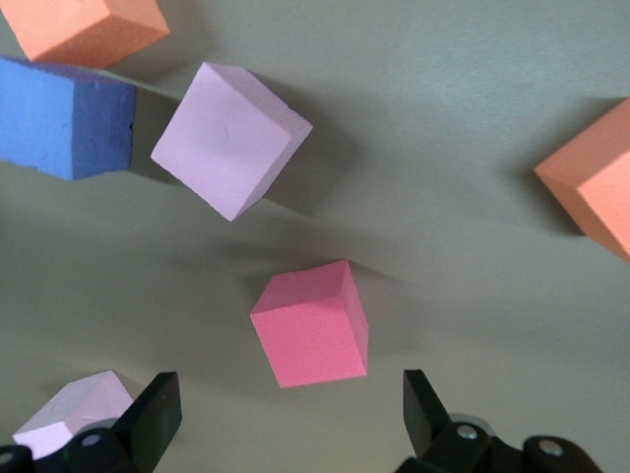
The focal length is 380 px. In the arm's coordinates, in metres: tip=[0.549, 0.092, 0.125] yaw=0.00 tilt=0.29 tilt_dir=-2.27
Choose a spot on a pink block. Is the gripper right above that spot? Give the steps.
Pink block: pixel (309, 320)
Going straight down, the gripper lands at: (321, 294)
Gap right in the image ≈ -0.006 m
Gap up in the image ≈ -0.014 m
Image right, in the arm's axes = (cos(yaw), sin(yaw)) = (cos(0.00), sin(0.00)) = (1.000, 0.000)
Image up, in the arm's axes = (-sin(yaw), cos(yaw)) = (0.000, 1.000)
Move = gap right × image right + gap up × image up = -0.006 × (1.000, 0.000) + (-0.014) × (0.000, 1.000) = (-0.006, -0.014) m
New position = tip + move = (0.549, 0.092) + (-0.006, -0.014) = (0.543, 0.078) m
Distance to move = √((-0.006)² + (-0.014)²) = 0.015 m
Lined up (within 0.02 m)? 0.015 < 0.02, so yes
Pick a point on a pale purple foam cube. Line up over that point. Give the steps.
Pale purple foam cube: pixel (94, 399)
Going straight down, the gripper lands at: (321, 294)
Gap right in the image ≈ -0.212 m
Gap up in the image ≈ -0.135 m
Image right, in the arm's axes = (cos(yaw), sin(yaw)) = (cos(0.00), sin(0.00)) = (1.000, 0.000)
Image up, in the arm's axes = (-sin(yaw), cos(yaw)) = (0.000, 1.000)
Move = gap right × image right + gap up × image up = -0.212 × (1.000, 0.000) + (-0.135) × (0.000, 1.000) = (-0.212, -0.135) m
New position = tip + move = (0.549, 0.092) + (-0.212, -0.135) = (0.337, -0.043) m
Distance to move = √((-0.212)² + (-0.135)²) = 0.251 m
Lined up before moving (within 0.02 m)? 0.251 ≥ 0.02, so no
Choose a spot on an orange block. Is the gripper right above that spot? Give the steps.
Orange block: pixel (86, 33)
Going straight down, the gripper lands at: (321, 294)
Gap right in the image ≈ -0.127 m
Gap up in the image ≈ 0.149 m
Image right, in the arm's axes = (cos(yaw), sin(yaw)) = (cos(0.00), sin(0.00)) = (1.000, 0.000)
Image up, in the arm's axes = (-sin(yaw), cos(yaw)) = (0.000, 1.000)
Move = gap right × image right + gap up × image up = -0.127 × (1.000, 0.000) + 0.149 × (0.000, 1.000) = (-0.127, 0.149) m
New position = tip + move = (0.549, 0.092) + (-0.127, 0.149) = (0.422, 0.241) m
Distance to move = √((-0.127)² + 0.149²) = 0.196 m
Lined up (within 0.02 m)? 0.196 ≥ 0.02, so no
